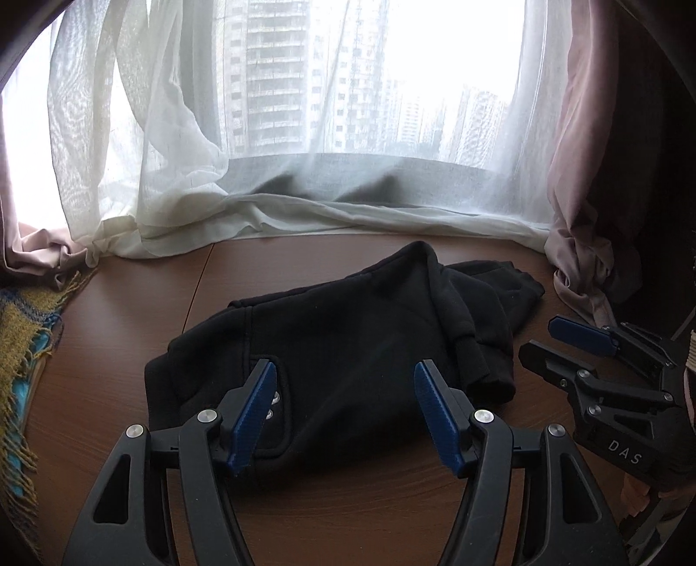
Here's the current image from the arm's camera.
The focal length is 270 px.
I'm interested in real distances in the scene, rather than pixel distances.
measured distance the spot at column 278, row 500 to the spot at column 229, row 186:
470 millimetres
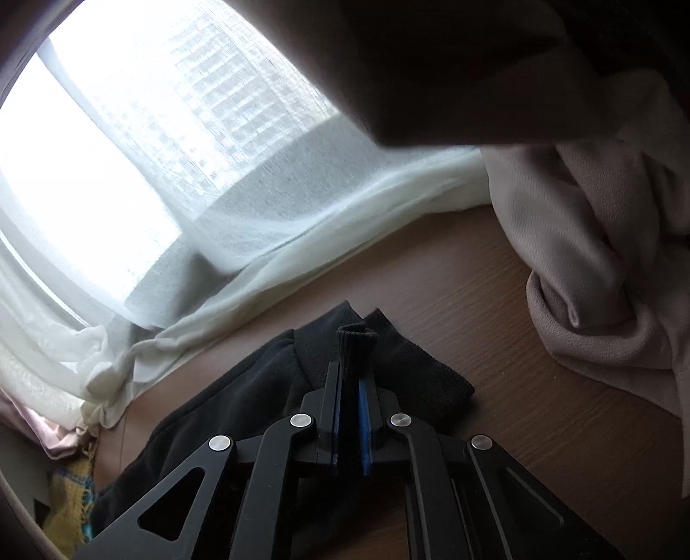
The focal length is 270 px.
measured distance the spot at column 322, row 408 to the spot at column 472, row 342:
105 millimetres
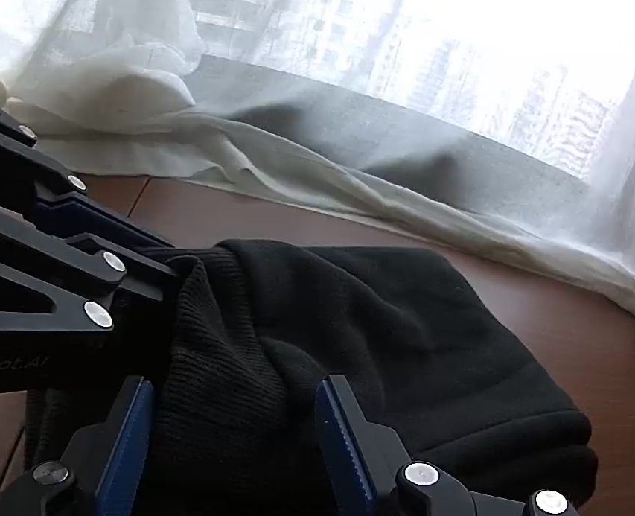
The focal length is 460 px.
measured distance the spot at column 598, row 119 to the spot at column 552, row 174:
98 millimetres
